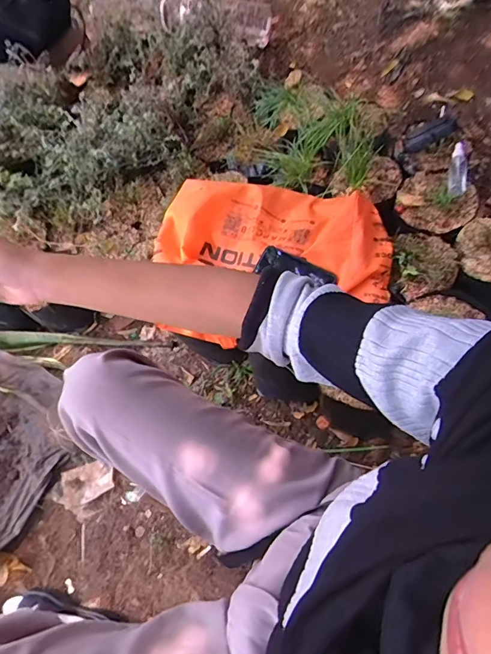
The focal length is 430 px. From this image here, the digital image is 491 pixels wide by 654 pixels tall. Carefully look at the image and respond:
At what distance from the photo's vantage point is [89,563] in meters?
0.822

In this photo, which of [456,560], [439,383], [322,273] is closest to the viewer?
[456,560]

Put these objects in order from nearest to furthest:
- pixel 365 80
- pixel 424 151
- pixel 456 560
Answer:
pixel 456 560 → pixel 424 151 → pixel 365 80

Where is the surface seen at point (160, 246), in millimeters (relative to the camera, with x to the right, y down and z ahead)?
(-171, -162, 863)

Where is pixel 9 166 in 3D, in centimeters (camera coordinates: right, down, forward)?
(-58.6, -40.0, 106.8)

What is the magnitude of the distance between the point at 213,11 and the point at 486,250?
3.101 ft

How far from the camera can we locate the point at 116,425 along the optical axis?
0.472 metres

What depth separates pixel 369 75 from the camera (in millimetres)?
1161

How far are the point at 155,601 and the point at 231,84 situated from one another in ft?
3.809

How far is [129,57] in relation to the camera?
48.29 inches

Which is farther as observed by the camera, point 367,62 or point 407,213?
point 367,62

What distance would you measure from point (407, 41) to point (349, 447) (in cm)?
110.3

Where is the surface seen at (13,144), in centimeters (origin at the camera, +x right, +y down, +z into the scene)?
(-56.4, -44.4, 104.3)

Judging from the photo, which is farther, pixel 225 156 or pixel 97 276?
pixel 225 156

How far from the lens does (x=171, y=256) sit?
2.814 ft

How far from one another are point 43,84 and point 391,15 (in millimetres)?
987

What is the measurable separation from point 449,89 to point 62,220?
3.245 feet

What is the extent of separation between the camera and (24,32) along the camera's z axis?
1080mm

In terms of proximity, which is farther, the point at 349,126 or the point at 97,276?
the point at 349,126

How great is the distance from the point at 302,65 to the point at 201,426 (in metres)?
1.235

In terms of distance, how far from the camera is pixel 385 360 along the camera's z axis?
0.301m

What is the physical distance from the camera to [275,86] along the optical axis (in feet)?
3.419

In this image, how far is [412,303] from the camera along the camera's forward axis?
0.762 meters
